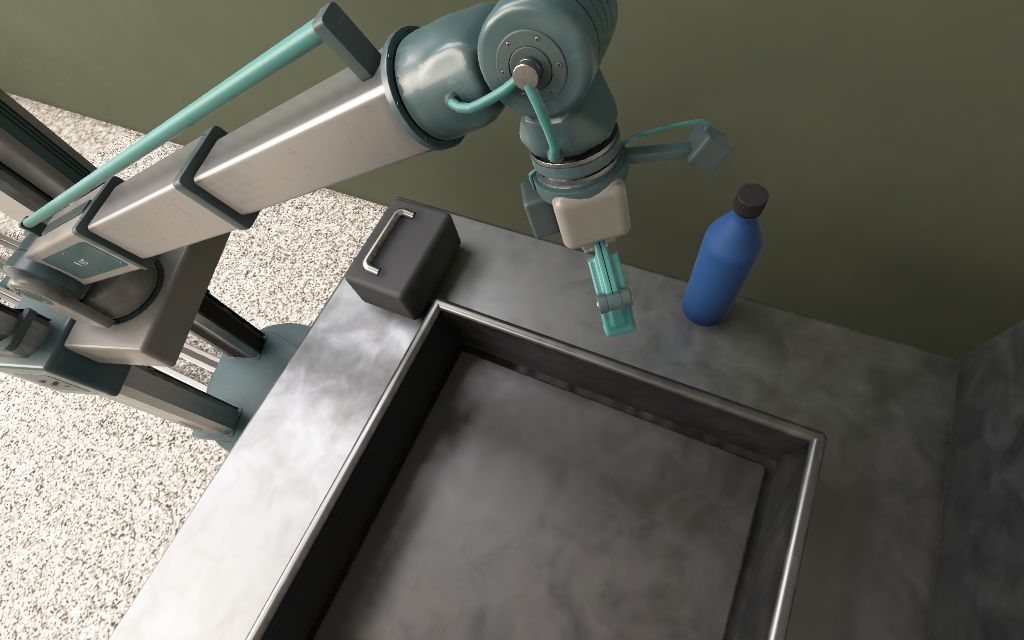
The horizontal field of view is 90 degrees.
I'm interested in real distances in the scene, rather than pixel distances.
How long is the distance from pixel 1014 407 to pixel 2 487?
271.5cm

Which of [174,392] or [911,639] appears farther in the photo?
[174,392]

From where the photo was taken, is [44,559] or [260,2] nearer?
[260,2]

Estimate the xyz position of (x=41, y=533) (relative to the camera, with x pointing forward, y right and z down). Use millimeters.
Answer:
(1712, -1573, 714)

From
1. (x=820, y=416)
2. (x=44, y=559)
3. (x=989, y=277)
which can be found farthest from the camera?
(x=44, y=559)

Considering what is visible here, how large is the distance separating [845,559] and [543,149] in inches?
26.16

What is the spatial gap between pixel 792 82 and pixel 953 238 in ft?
1.75

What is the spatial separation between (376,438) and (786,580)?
0.51 meters

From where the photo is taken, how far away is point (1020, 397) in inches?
23.17

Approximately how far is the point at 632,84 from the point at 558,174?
3.006 ft

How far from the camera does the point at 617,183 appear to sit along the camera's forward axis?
0.35 metres

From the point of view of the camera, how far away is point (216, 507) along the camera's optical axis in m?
0.80

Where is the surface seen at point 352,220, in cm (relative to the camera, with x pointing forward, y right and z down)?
(213.4, -66.4, -41.5)

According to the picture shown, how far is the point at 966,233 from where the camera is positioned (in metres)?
1.10

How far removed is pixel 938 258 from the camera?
118.7cm

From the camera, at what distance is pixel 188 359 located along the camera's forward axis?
6.258ft

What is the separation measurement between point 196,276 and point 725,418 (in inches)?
41.02

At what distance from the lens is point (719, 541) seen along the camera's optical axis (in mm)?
669

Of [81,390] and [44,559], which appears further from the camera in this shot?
[44,559]

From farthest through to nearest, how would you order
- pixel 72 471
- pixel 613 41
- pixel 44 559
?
pixel 72 471 > pixel 44 559 > pixel 613 41

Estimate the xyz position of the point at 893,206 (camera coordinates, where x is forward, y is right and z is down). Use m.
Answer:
(1.118, 0.832, -0.248)

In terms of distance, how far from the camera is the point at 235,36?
157.4 cm

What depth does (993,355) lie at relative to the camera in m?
0.66
